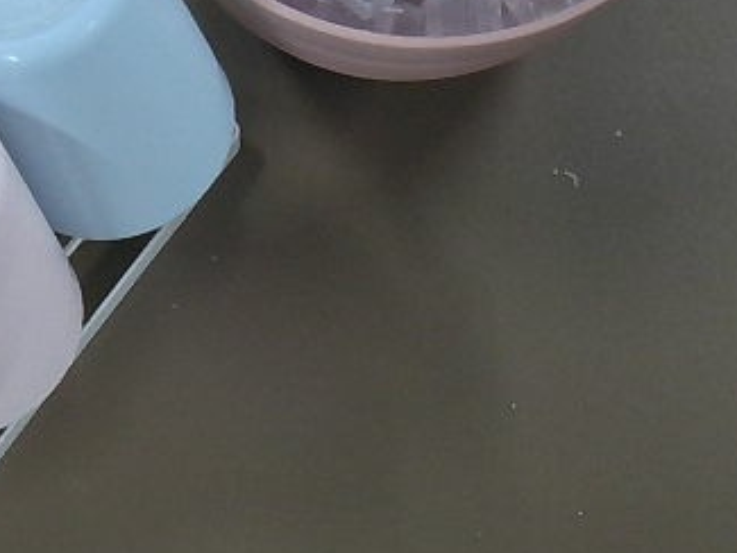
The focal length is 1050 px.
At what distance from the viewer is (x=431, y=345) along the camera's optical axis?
398 millimetres

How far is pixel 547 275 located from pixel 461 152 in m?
0.06

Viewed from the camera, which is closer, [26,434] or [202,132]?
[202,132]

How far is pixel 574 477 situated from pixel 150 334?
0.17 m

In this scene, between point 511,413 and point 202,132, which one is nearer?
point 202,132

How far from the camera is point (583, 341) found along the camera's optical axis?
40.4cm

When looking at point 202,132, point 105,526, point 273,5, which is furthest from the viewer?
point 105,526

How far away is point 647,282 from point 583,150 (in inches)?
2.22

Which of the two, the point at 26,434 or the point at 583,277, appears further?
the point at 583,277

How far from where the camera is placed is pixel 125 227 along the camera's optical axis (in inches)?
11.94

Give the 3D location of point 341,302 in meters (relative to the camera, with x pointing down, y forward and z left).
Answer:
(0.010, 0.398, 0.010)

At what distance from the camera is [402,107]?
420 mm

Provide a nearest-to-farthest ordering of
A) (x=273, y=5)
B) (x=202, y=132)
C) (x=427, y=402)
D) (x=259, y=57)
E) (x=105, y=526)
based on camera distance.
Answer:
(x=202, y=132) < (x=273, y=5) < (x=105, y=526) < (x=427, y=402) < (x=259, y=57)

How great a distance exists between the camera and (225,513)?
0.37m

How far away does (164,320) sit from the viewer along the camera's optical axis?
0.39 m

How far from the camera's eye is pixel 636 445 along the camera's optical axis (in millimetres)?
396

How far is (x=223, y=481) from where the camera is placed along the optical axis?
377mm

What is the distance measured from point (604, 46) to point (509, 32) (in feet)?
0.40

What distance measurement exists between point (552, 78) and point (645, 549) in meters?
0.18

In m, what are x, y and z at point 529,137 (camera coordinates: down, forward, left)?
(-0.054, 0.422, -0.062)

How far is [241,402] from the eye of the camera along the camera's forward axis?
385mm

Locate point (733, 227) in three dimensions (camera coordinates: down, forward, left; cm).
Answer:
(-1.8, 42.1, -13.9)

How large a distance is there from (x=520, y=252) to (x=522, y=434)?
69 mm
